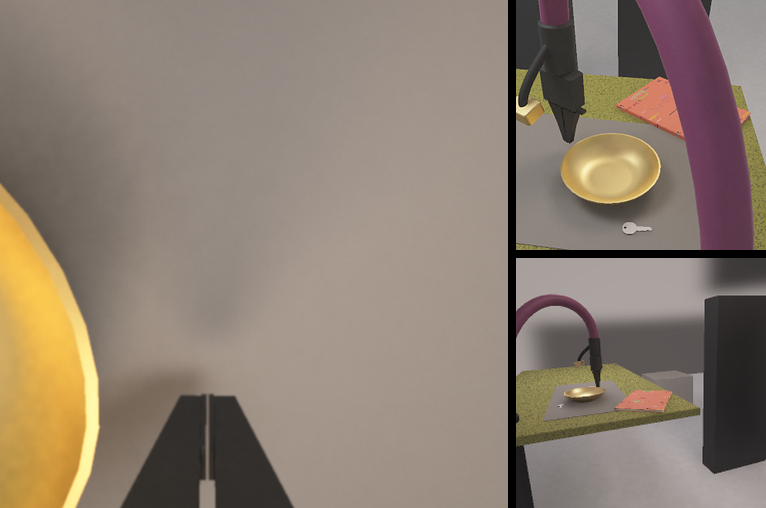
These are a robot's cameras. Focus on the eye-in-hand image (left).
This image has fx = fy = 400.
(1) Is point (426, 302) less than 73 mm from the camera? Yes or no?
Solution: no
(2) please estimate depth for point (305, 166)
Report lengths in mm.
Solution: around 123 mm
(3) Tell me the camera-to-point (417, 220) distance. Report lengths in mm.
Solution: around 132 mm
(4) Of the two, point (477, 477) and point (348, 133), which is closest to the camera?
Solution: point (348, 133)
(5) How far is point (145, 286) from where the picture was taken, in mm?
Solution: around 127 mm
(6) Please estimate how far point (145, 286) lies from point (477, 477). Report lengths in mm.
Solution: around 145 mm
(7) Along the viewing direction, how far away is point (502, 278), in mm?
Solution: around 140 mm
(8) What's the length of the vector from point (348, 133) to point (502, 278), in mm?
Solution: around 71 mm
